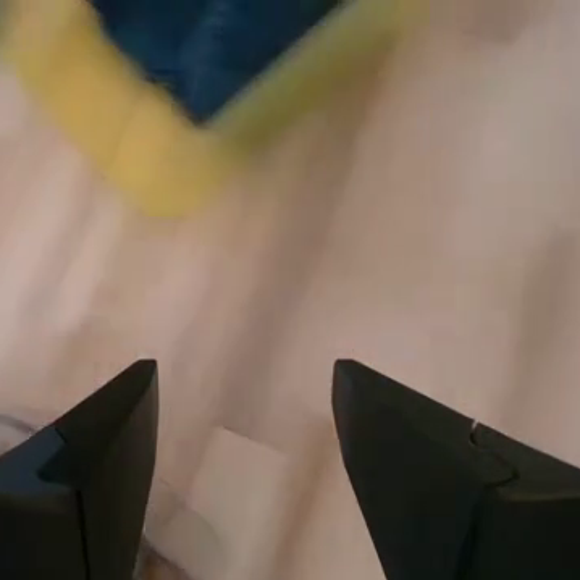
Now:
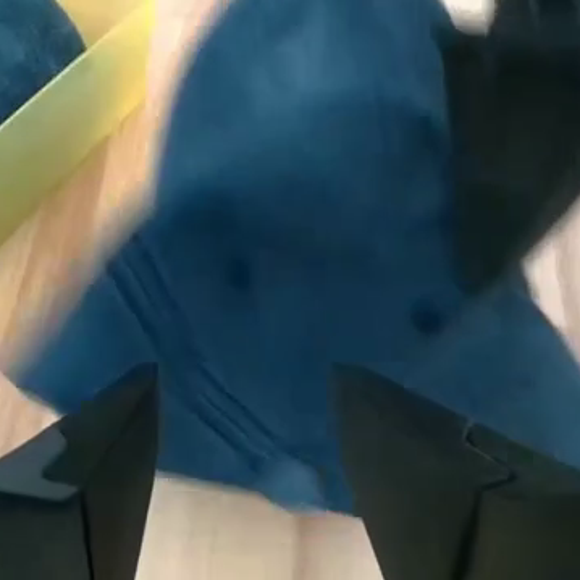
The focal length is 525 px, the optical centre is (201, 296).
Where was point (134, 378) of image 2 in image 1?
on the gripper
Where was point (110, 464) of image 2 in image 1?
on the gripper
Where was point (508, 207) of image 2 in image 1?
out of view
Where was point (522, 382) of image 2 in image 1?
out of view
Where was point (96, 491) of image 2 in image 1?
on the gripper
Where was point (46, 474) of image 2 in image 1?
on the gripper
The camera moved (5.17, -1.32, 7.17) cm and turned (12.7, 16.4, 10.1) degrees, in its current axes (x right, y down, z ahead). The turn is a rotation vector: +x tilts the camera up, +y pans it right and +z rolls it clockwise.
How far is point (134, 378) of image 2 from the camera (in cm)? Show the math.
Match in image 1: it moves with the camera, so can't triangulate
Depth by eye ≈ 9.6 cm
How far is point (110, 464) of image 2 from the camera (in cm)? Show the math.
Match in image 1: it moves with the camera, so can't triangulate
Depth by eye ≈ 6.9 cm
